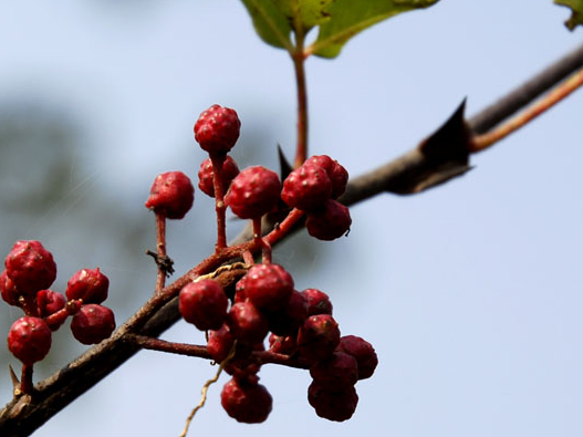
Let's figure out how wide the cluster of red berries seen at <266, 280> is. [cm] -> 1.8
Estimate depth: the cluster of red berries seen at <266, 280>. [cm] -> 12.7
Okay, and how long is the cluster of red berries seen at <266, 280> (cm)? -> 3.1
